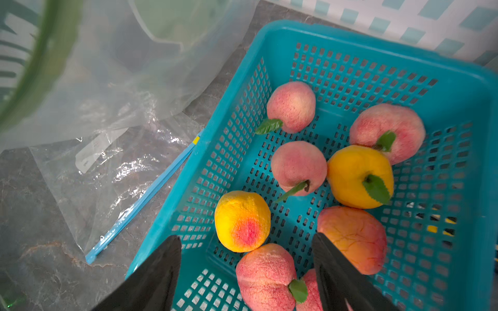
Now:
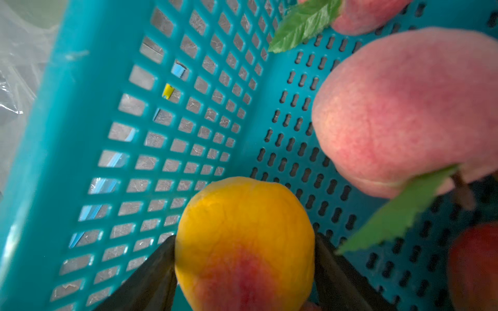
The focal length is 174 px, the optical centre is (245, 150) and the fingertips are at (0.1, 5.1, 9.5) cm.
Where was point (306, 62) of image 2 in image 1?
[270, 139]
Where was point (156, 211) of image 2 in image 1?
[197, 202]
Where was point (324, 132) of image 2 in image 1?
[273, 169]
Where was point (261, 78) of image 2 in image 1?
[250, 144]
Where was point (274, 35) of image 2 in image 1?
[257, 128]
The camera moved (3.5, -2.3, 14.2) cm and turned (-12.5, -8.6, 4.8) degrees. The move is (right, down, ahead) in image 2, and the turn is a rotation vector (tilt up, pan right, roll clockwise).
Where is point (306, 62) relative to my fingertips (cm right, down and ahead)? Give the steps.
Same point in image 1: (270, 139)
Lens distortion: small, but non-square pixels can throw off triangulation
Depth ~ 13.3 cm
Right of the camera ~ 4.7 cm
Down from the camera ~ -6.3 cm
From the fingertips = (right, down, depth) - fingertips = (4.7, -6.3, 13.3) - (0.1, 5.1, 9.5) = (4.6, -11.4, 3.8) cm
Between the fingers? no
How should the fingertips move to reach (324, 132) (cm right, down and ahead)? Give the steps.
Same point in image 1: (273, 169)
Lens distortion: small
Corrected for the turn = (273, 169) rotated by (12.5, 8.6, -4.8) degrees = (301, 127)
Disparity in x = 301 - 324 = -23 px
Pixels from centre = 301 - 245 = 56 px
Depth = (focal length * move right - pixels from centre * move ahead) / disparity = (174 * 3.5 - 56 * 14.2) / (-23) = (609 - 795.2) / (-23) = -186.2 / (-23) = 8.1 cm
Right of the camera = (x - centre x) * depth / focal length = (324 - 245) * 8.1 / 174 = 3.7 cm
Down from the camera = (y - centre y) * depth / focal length = (132 - 150) * 8.1 / 174 = -0.8 cm
From the fingertips = (right, down, depth) - fingertips = (3.7, -0.8, 8.1) - (0.1, 5.1, 9.5) = (3.6, -5.9, -1.4) cm
Between the fingers? no
